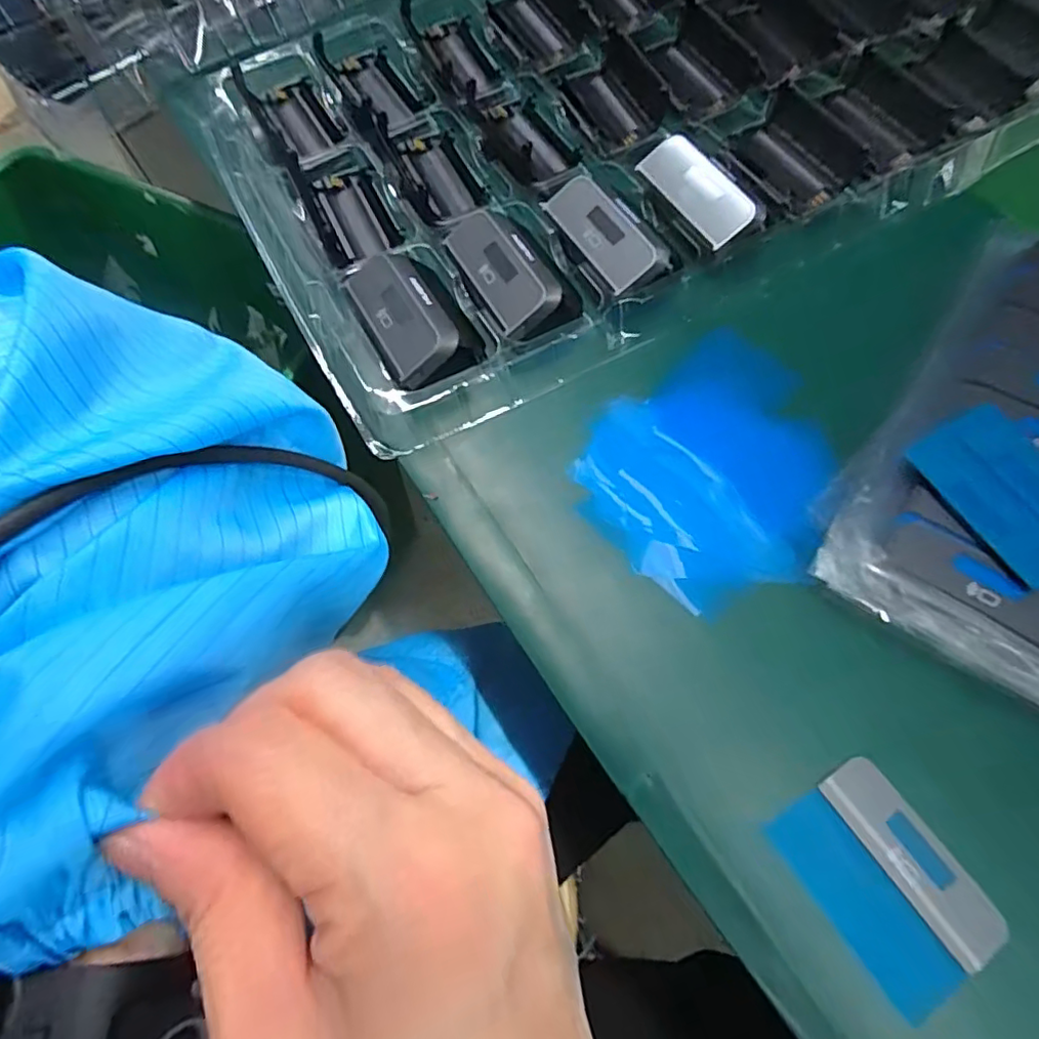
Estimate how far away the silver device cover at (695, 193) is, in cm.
32.2
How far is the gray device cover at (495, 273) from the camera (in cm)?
30.1
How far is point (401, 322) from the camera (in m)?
0.286
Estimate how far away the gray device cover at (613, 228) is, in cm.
31.0
